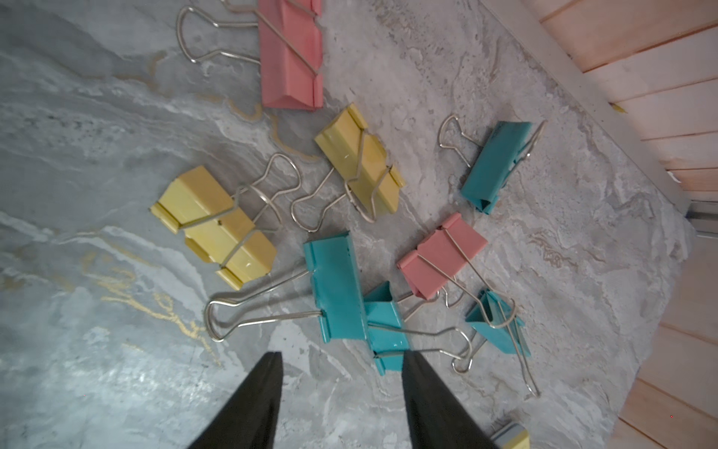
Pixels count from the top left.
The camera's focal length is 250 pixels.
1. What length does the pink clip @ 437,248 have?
0.052 meters
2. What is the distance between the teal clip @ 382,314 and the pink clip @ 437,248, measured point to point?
0.051 meters
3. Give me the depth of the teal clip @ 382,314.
0.143 meters
